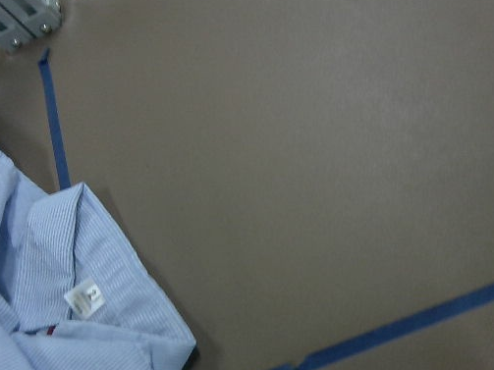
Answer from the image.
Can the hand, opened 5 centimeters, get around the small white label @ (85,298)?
yes
